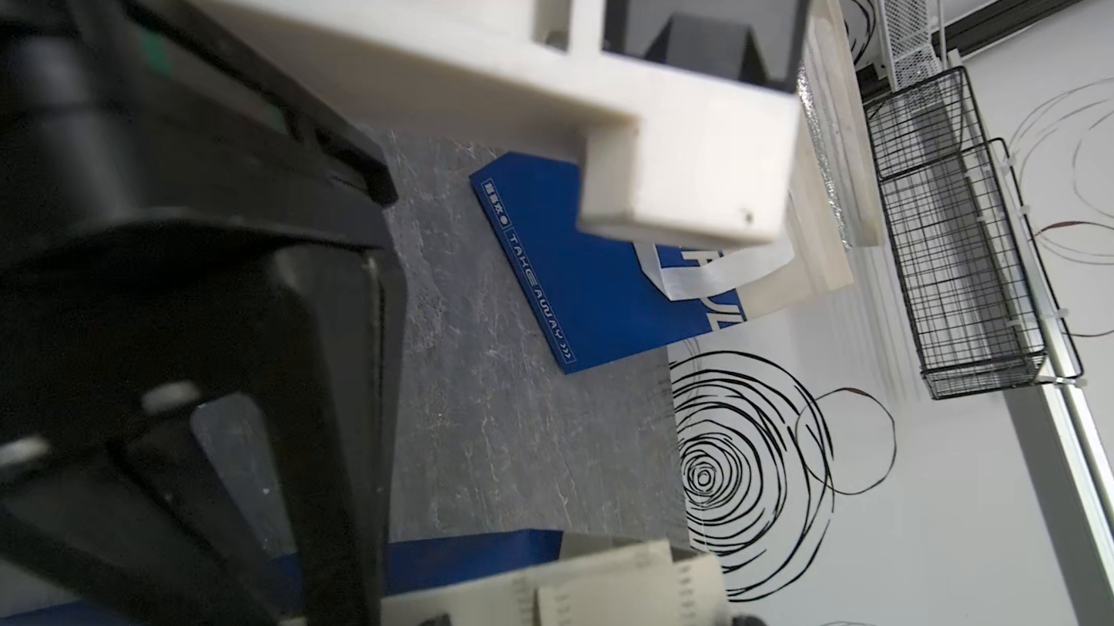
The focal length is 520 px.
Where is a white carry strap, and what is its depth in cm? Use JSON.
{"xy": [743, 264], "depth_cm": 38.9}
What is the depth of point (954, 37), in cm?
62.7
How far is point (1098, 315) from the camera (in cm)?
53.3
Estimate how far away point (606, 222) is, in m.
0.077
